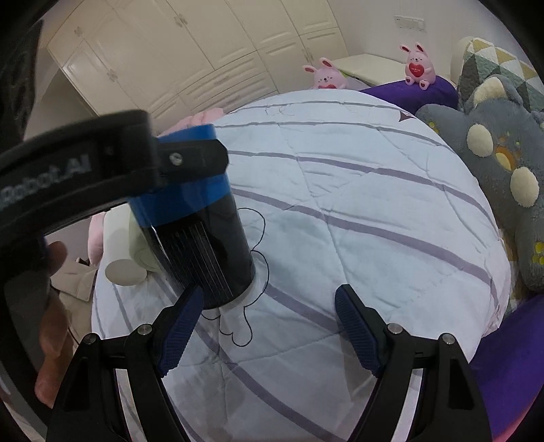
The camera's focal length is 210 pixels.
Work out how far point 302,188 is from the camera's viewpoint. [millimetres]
The distance between the lens and point 302,188 is 181 mm.
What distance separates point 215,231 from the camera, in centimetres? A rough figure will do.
The z-distance from the camera to point 215,231 is 11 cm.
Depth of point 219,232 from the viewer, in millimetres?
The distance between the lens and point 219,232 is 115 mm.
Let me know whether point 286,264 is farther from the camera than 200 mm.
No
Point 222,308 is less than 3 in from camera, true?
No
